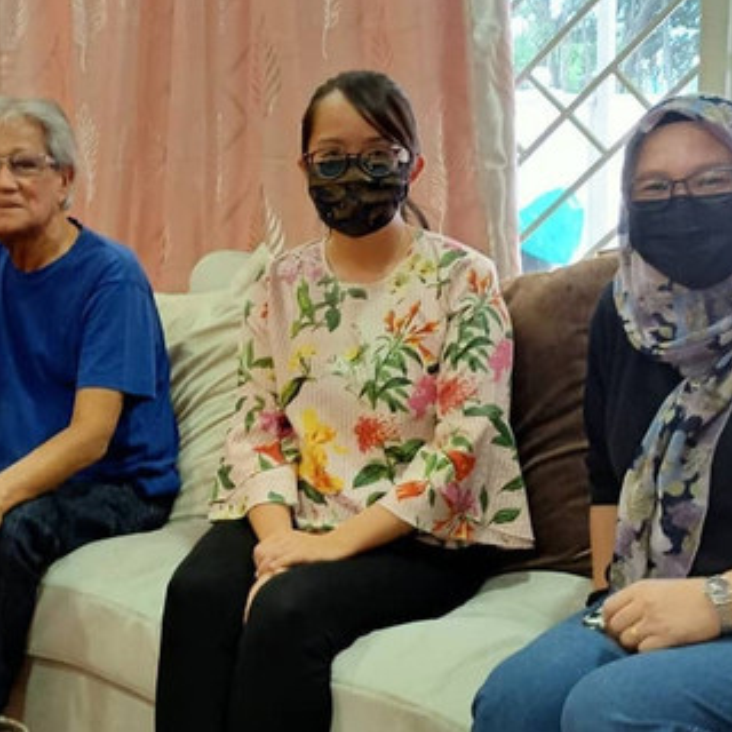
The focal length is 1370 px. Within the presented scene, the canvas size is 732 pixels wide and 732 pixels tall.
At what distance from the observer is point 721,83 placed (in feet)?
7.89

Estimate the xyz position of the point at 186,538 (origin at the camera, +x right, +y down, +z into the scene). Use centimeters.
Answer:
(-27, 26, 209)

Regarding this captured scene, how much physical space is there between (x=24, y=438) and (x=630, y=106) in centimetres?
129

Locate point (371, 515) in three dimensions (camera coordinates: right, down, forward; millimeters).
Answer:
(6, 193, 1789)

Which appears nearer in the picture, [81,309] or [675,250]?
[675,250]

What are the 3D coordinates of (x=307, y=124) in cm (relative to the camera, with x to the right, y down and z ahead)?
(-8, -34, 190)

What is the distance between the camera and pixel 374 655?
1.65 m

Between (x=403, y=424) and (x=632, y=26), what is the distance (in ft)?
3.63

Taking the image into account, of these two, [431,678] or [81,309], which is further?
[81,309]

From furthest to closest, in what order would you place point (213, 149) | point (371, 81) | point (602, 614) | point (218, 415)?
point (213, 149)
point (218, 415)
point (371, 81)
point (602, 614)

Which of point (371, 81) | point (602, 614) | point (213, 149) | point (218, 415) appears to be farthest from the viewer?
point (213, 149)

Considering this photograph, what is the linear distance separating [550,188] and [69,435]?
3.88 ft

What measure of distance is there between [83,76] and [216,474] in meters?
1.30

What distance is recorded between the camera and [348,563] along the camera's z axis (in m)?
1.75

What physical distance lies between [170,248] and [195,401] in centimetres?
73

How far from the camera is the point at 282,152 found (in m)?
2.71

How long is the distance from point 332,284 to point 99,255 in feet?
1.35

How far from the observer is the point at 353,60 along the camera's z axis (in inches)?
103

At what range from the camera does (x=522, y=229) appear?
2.67m

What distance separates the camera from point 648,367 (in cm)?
161

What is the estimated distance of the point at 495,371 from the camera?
6.11 ft

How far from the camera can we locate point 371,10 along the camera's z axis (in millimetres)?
2573

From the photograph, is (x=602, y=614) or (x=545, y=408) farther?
(x=545, y=408)
